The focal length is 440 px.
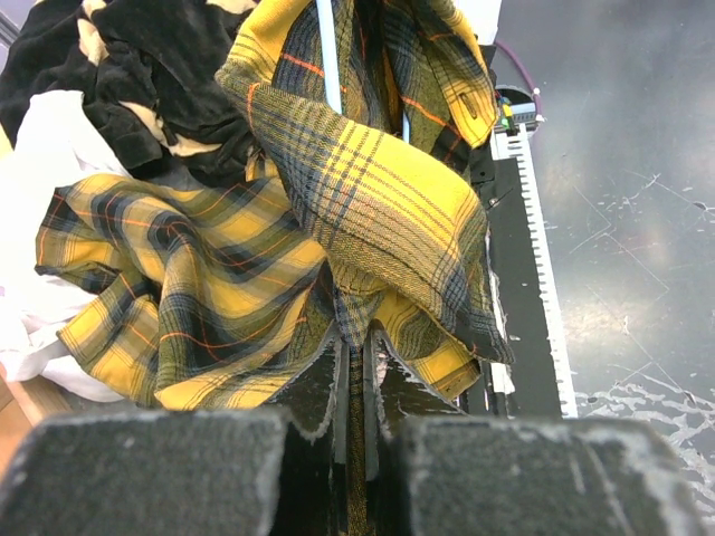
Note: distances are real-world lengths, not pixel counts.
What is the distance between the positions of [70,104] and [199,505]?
678 millimetres

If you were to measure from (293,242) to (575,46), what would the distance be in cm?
48.3

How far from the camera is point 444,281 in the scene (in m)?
0.12

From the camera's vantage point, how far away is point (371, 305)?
122mm

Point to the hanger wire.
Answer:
(327, 56)

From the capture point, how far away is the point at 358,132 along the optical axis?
0.332 ft

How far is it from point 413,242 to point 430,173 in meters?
0.02

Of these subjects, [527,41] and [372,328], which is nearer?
[372,328]

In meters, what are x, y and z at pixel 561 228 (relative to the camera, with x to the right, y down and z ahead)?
(0.232, -0.046, 0.510)

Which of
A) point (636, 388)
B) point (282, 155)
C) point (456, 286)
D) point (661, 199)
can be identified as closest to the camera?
point (282, 155)

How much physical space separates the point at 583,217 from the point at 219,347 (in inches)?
17.03

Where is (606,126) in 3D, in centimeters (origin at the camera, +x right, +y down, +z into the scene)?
(30.4, -17.7, 54.4)

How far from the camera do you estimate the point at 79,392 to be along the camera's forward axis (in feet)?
1.72

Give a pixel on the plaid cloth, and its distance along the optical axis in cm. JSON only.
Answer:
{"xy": [369, 212], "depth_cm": 10.4}

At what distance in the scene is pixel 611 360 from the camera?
0.45 m

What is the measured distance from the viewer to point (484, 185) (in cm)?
54.6

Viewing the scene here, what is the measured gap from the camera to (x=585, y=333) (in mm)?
464

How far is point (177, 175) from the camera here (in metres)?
0.66

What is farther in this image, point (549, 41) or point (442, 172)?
point (549, 41)
